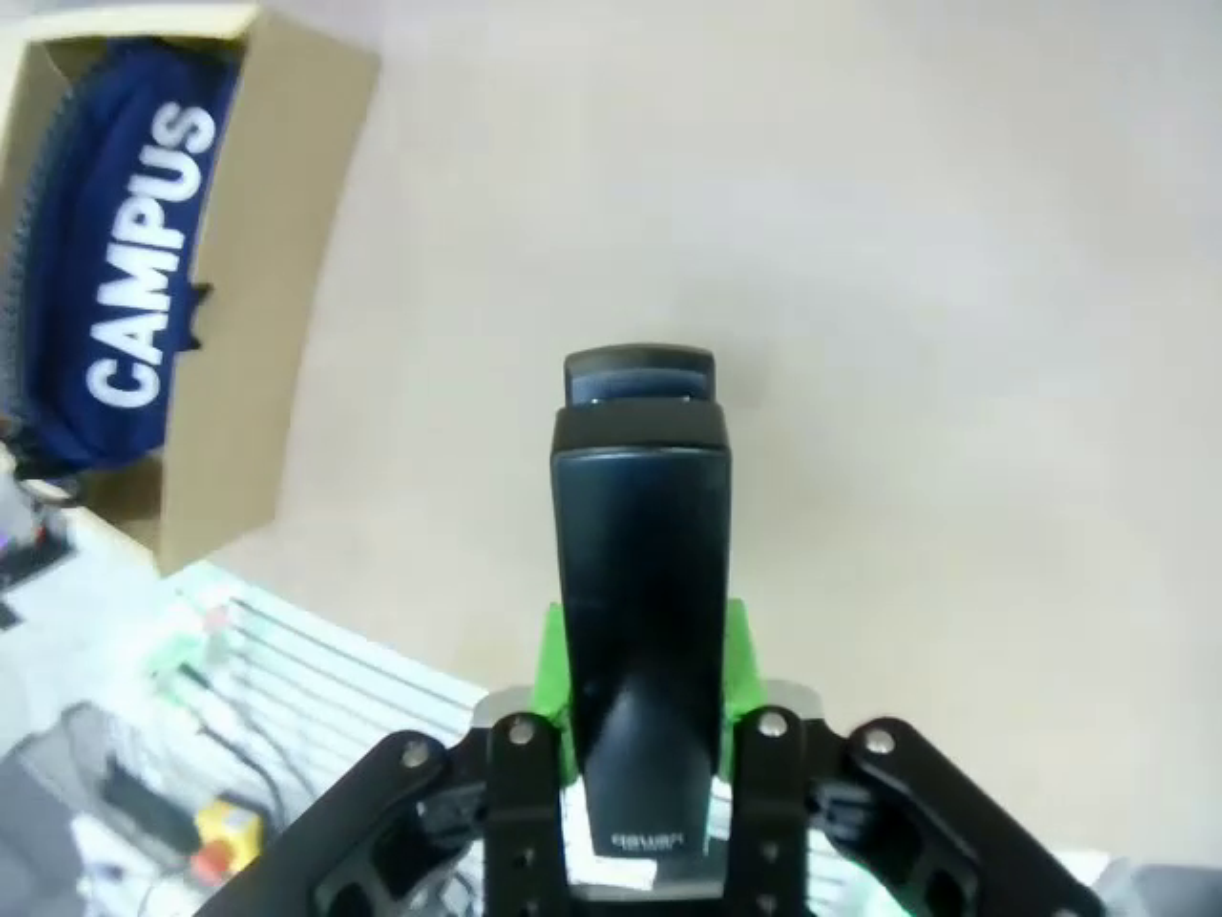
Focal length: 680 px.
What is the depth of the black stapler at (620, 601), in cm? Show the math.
Real size ≈ 2.6 cm
Opposite edges: (562, 601), (726, 601)
Apparent size = 726 - 562 = 164 px
Depth = focal length × real size / apparent size = 680 × 2.6 / 164 = 10.8 cm
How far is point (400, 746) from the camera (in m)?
0.102
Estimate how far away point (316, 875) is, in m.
0.077
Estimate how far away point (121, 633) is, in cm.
46.8
